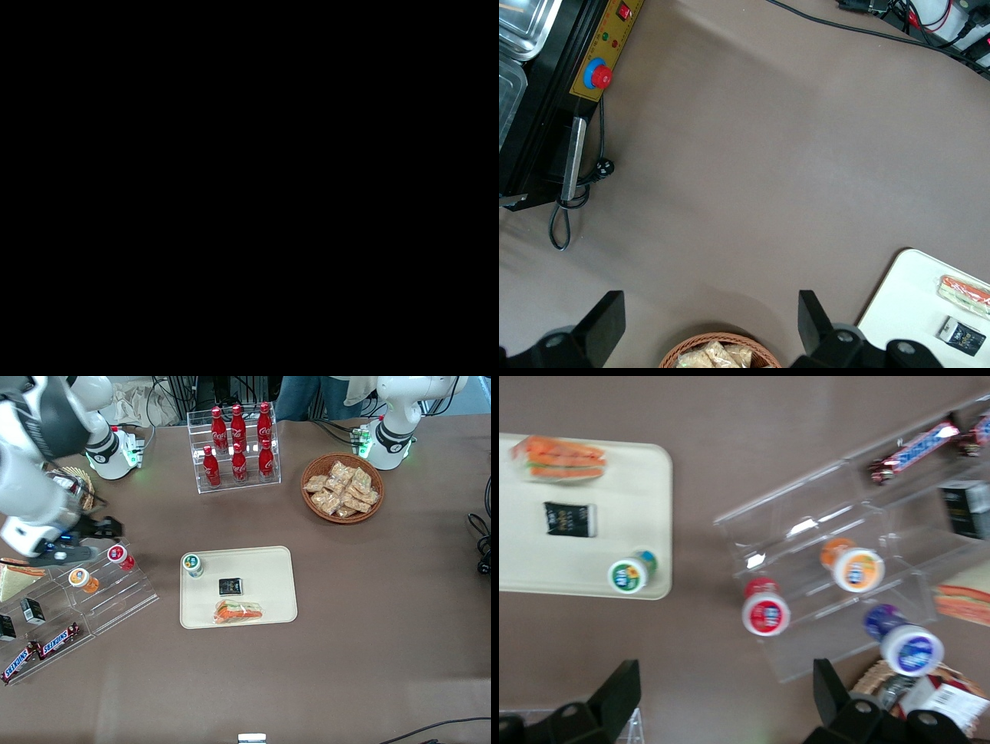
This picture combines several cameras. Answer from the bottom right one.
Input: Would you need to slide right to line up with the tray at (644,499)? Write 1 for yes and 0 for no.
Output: 0
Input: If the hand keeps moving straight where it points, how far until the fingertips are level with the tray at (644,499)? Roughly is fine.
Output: 0.36m
